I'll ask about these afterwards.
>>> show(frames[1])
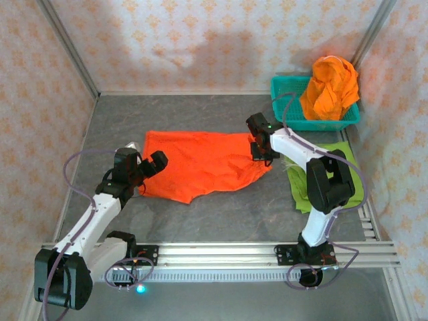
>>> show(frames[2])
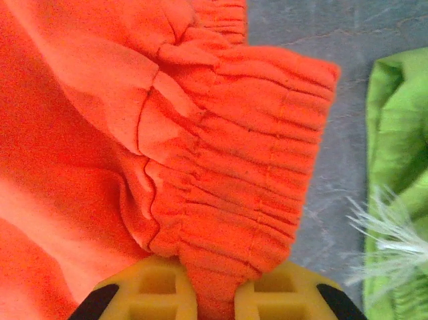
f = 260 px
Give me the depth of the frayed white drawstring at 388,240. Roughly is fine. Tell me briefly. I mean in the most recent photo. Looks like 0.14 m.
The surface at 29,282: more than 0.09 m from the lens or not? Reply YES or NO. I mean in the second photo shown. YES
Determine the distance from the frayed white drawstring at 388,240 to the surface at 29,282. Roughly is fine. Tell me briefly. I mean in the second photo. Approximately 0.19 m.
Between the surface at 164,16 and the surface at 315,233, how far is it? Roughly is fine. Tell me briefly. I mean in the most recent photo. 0.14 m or so.
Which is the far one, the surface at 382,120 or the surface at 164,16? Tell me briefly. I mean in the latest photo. I'd go with the surface at 382,120.
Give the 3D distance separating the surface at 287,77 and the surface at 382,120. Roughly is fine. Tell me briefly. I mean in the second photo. Just about 0.11 m.
